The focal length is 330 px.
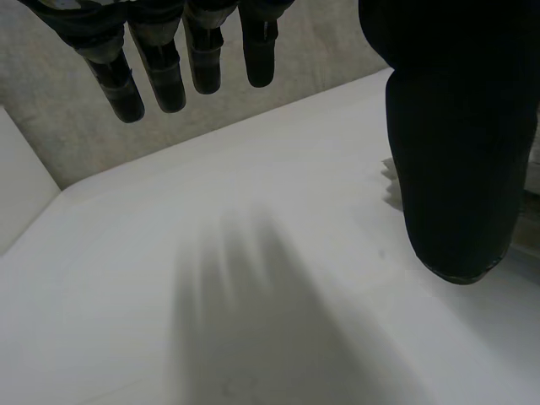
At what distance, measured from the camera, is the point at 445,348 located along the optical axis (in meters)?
0.151

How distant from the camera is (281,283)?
220mm

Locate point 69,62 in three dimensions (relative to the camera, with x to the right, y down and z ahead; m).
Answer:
(-0.352, -0.251, 0.575)

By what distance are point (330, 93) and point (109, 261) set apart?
0.516m

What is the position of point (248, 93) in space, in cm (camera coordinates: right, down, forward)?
(-4.5, -22.4, 66.0)

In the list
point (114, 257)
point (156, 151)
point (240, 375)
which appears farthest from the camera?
point (156, 151)

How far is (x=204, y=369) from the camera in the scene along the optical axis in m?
0.178

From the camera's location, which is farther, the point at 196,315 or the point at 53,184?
the point at 53,184

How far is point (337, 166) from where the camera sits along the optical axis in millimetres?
348

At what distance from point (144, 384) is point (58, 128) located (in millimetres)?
597

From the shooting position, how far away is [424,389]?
13.8cm

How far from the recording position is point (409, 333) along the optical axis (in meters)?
0.162

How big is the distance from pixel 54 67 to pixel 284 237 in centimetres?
56.4

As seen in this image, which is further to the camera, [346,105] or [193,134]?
[193,134]

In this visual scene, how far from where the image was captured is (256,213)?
31.3 centimetres

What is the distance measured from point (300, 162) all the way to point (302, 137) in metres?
0.091

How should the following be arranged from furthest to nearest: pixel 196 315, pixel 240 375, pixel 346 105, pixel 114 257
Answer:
pixel 346 105, pixel 114 257, pixel 196 315, pixel 240 375

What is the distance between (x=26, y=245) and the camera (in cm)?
44.2

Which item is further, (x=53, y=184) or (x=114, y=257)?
(x=53, y=184)

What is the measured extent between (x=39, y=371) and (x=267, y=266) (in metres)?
0.166

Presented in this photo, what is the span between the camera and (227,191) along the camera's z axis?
377 mm

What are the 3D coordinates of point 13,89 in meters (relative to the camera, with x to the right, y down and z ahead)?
(-0.452, -0.203, 0.576)

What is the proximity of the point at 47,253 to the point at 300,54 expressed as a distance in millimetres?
546
